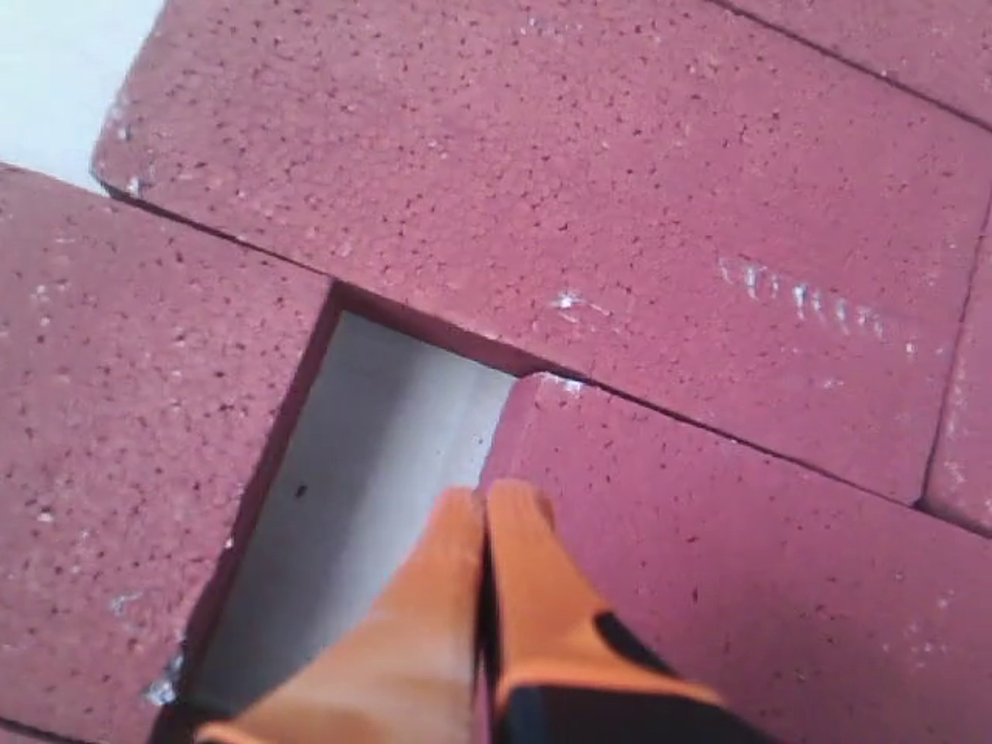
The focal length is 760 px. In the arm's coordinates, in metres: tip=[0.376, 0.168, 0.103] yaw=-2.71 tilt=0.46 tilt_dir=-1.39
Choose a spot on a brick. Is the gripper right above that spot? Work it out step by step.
Brick: at (831, 605)
Spot straight below the gripper: (435, 471)
Error right in the image ≈ 0.104 m
Error up in the image ≈ -0.030 m
Image right, in the arm's axes = (cos(yaw), sin(yaw)) = (cos(-2.71), sin(-2.71)) = (-0.908, -0.418)
Image up, in the arm's axes = (-sin(yaw), cos(yaw)) = (0.418, -0.908)
Move = error right × image right + error up × image up = 0.104 × (-0.908, -0.418) + (-0.030) × (0.418, -0.908) = (-0.107, -0.016) m
New position = tip + move = (0.376, 0.168) + (-0.107, -0.016) = (0.269, 0.152) m
Distance to move = √((-0.107)² + (-0.016)²) = 0.108 m
Lined up (within 0.02 m)? 0.108 ≥ 0.02, so no
